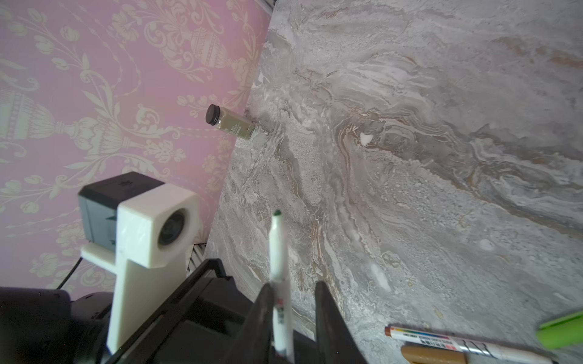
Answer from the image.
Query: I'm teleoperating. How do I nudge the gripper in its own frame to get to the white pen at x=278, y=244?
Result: left by 0.005 m, up by 0.022 m, forward by 0.007 m
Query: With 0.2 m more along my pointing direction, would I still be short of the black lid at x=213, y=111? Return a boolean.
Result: true
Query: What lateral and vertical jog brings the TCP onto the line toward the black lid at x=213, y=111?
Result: left by 0.169 m, up by 0.007 m
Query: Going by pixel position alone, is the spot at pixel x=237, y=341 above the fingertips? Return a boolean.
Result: false
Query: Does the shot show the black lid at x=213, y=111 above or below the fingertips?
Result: above
